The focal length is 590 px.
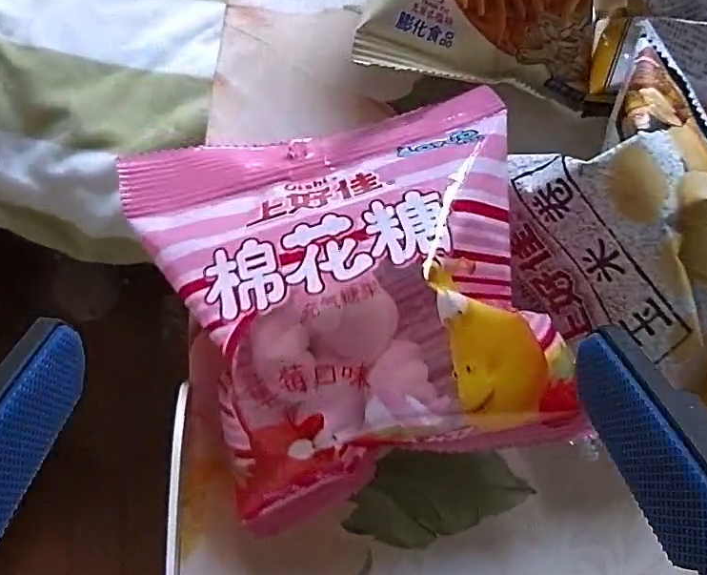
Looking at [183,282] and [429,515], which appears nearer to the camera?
[183,282]

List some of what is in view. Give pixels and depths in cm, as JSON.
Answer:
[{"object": "pink marshmallow bag", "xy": [362, 301], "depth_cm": 13.8}]

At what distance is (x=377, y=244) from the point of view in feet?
0.47

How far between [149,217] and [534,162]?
11.7cm

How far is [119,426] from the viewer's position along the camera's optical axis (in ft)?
2.63

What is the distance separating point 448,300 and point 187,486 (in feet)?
0.34

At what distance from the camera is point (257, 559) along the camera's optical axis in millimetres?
184

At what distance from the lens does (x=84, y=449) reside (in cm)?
78.5

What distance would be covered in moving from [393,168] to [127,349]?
0.75 m

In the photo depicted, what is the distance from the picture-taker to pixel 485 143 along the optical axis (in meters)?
0.16

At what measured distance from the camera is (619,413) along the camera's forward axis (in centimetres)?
9.8

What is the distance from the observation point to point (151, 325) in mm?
825

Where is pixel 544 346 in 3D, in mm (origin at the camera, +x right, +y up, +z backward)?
(51, -17, -152)

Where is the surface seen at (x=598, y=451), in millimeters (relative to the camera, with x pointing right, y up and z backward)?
(98, -70, -219)

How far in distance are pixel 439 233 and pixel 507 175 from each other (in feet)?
0.12

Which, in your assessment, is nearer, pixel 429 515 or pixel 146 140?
pixel 429 515

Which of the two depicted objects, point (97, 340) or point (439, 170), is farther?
point (97, 340)

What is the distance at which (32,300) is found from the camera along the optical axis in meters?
0.78
